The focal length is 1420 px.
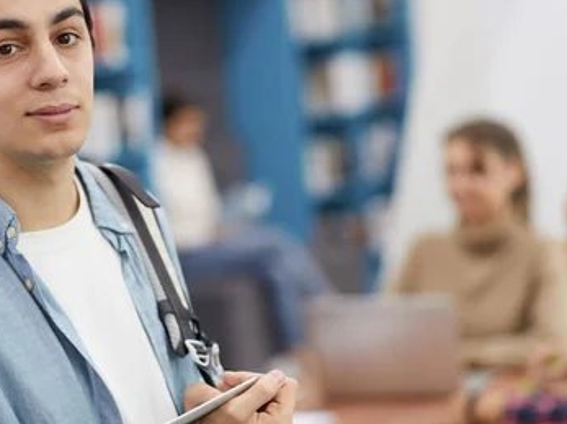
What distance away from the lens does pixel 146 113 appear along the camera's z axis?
741 centimetres

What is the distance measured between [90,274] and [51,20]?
320mm

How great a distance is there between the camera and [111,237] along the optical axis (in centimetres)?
179

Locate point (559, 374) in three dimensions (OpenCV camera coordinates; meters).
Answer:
(0.72, 0.42, 3.68)

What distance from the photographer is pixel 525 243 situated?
4339 mm

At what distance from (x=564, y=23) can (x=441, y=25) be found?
1.63 feet

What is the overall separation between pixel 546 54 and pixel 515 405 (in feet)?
9.50

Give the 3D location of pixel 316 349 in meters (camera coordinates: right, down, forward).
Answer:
(0.08, 0.35, 3.63)

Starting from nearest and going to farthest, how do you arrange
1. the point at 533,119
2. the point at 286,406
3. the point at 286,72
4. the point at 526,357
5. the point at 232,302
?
the point at 286,406 → the point at 526,357 → the point at 533,119 → the point at 232,302 → the point at 286,72

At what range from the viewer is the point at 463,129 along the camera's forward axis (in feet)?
14.4

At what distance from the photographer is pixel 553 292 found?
4.17 meters

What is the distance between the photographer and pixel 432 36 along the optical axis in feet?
19.3

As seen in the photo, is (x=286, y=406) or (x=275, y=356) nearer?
(x=286, y=406)

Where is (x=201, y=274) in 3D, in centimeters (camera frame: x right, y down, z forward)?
(-42, 32, 723)

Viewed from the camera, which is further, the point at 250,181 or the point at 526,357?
the point at 250,181

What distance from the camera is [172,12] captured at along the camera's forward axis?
8.83m

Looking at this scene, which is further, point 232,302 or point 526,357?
point 232,302

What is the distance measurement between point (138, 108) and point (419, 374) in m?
4.07

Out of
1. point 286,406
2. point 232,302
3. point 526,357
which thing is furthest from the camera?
point 232,302

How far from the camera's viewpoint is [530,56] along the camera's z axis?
5.83 meters

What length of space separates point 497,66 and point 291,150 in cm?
304

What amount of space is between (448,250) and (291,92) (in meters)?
4.36

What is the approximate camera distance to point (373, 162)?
949cm
